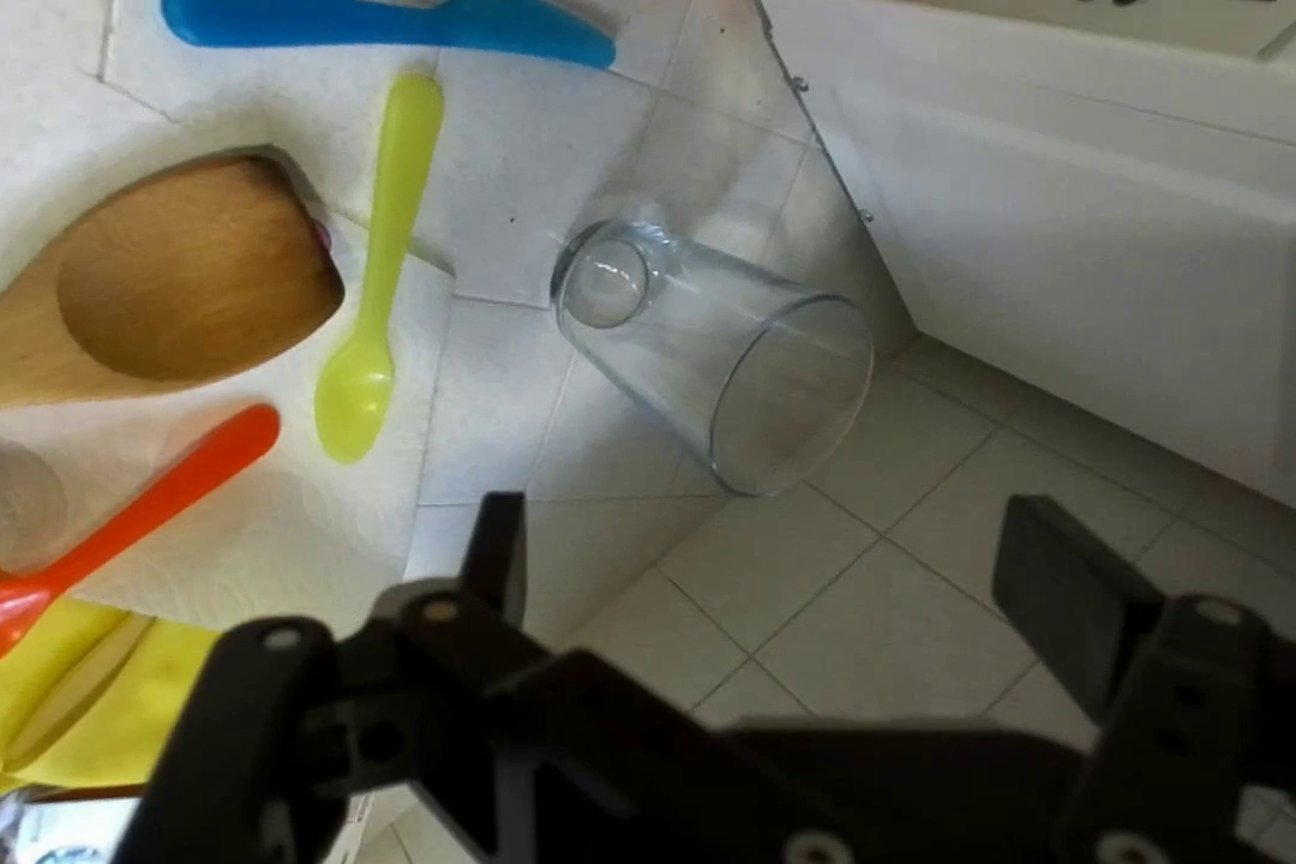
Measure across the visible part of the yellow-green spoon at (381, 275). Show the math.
Actual span ≈ 15.7 cm
Opposite edges: (336, 460), (431, 79)
Apparent span = √((431 − 336)² + (460 − 79)²) = 393 px
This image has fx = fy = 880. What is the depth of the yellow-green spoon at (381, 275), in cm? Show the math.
Depth = focal length × actual span ÷ apparent span = 880 × 15.7 ÷ 393 = 35.2 cm
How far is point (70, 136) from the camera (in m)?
0.277
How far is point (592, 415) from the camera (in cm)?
46.9
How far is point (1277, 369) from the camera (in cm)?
33.6
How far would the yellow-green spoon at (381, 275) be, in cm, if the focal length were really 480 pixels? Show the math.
Depth = focal length × actual span ÷ apparent span = 480 × 15.7 ÷ 393 = 19.2 cm
